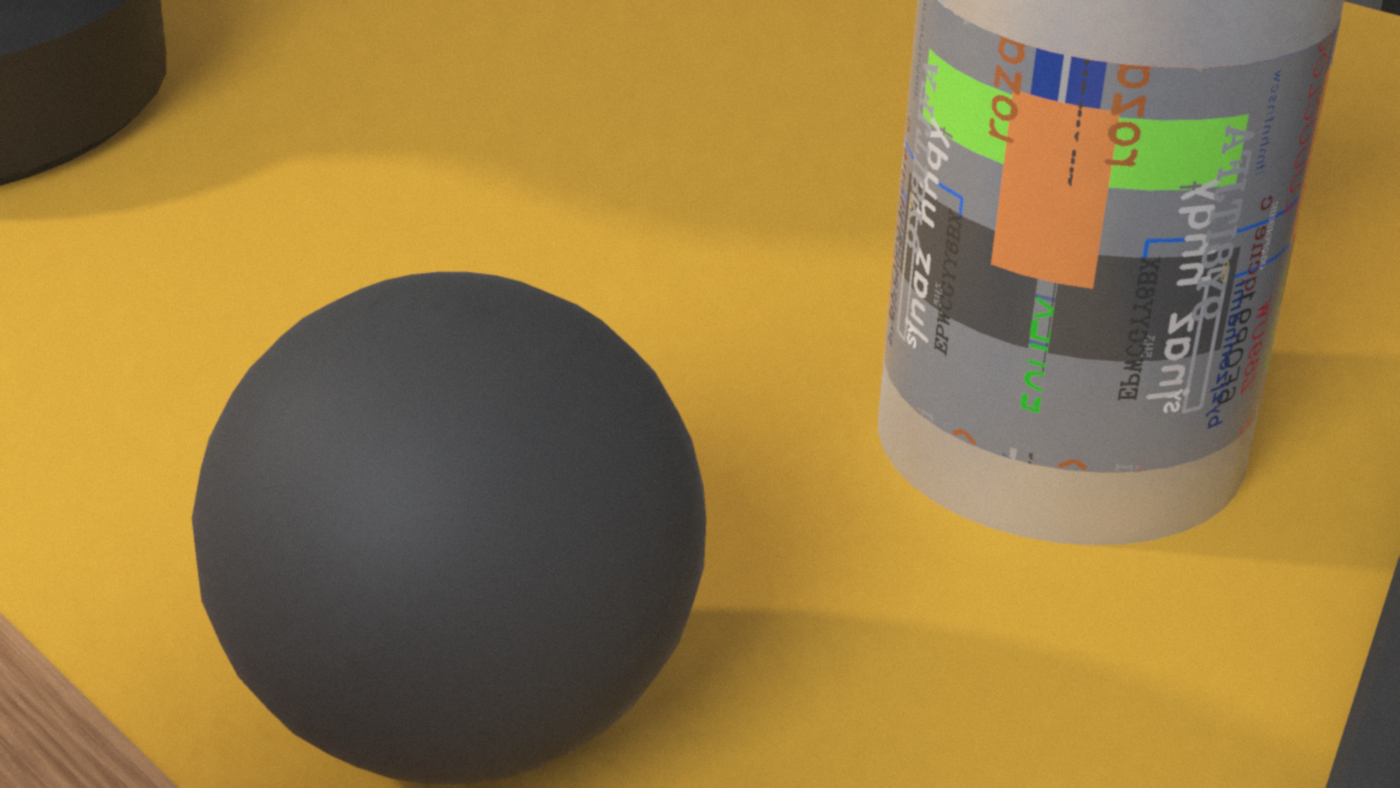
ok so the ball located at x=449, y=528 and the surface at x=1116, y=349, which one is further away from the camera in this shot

The surface at x=1116, y=349 is the more distant one.

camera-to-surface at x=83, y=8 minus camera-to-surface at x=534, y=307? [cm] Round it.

17 cm.

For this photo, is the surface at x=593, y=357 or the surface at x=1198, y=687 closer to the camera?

It's the surface at x=593, y=357.

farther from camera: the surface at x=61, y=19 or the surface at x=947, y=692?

The surface at x=61, y=19.

